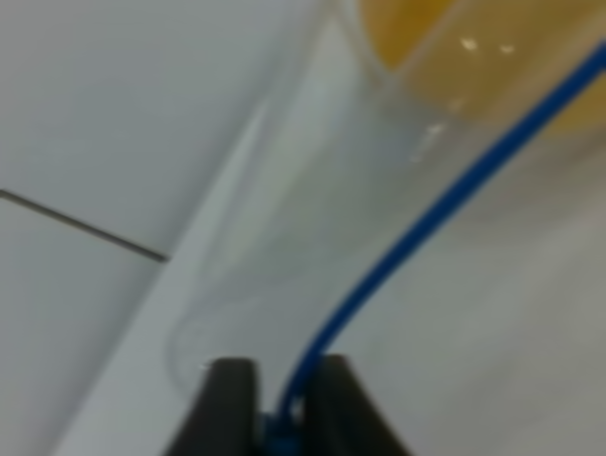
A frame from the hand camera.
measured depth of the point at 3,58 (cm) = 43.0
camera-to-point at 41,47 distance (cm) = 42.8
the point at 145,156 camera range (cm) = 43.2
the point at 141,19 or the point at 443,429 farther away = point at 141,19
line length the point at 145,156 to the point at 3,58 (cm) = 8.8
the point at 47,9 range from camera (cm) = 42.5
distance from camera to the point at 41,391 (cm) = 45.2
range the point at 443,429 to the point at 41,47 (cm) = 28.7
